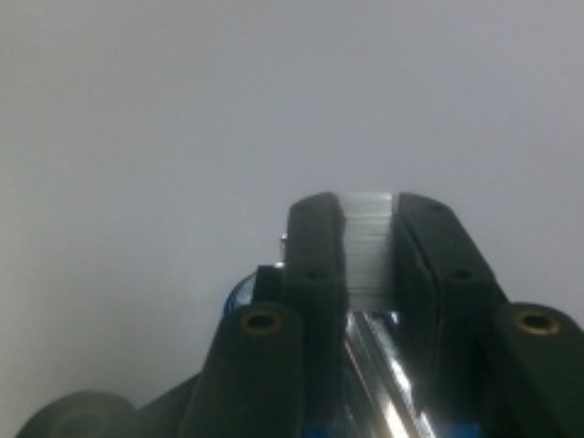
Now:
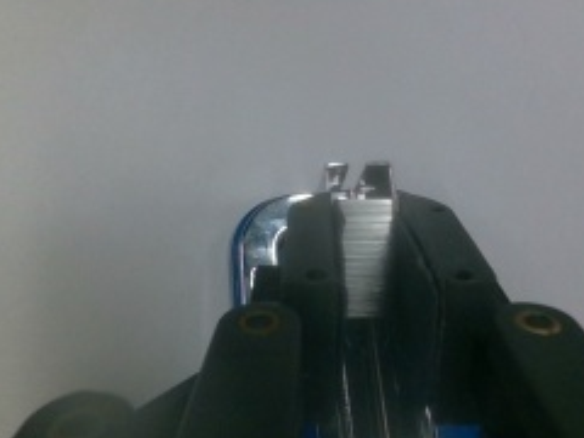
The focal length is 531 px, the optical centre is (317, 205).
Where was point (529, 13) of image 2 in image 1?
[412, 66]
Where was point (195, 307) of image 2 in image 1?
hidden
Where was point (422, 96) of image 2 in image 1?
[345, 156]
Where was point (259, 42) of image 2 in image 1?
[198, 150]
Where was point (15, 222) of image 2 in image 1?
[28, 361]
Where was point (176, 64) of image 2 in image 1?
[133, 187]
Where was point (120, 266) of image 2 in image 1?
[130, 372]
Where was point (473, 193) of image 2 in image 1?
hidden
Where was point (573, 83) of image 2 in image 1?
[463, 113]
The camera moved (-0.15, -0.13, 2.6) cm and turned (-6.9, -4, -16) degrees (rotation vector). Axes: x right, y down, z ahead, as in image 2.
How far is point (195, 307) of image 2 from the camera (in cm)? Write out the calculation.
Same point in image 1: hidden, so can't triangulate
Estimated depth ≈ 13.9 cm
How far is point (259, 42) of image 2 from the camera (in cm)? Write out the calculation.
Same point in image 1: (198, 150)
Lens distortion: small
Without the rotation = (198, 150) rotated by (6.9, 4, 16) degrees = (262, 60)
Parallax in y = 60 - 42 = 18 px
Pixels from centre = 60 - 205 = -145 px
Depth = (focal length * move down - pixels from centre * move ahead) / parallax = (531 * (-0.13) - (-145) * 2.6) / 18 = (-69.03 - (-377)) / 18 = 307.97 / 18 = 17.1 cm
